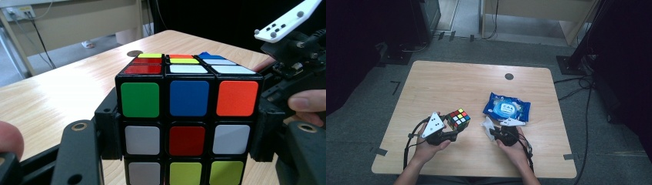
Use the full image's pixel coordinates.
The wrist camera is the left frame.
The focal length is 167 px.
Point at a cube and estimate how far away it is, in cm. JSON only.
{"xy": [188, 116], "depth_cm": 7.2}
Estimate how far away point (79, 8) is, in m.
1.391
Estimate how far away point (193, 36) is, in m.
0.622
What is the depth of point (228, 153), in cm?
7.8
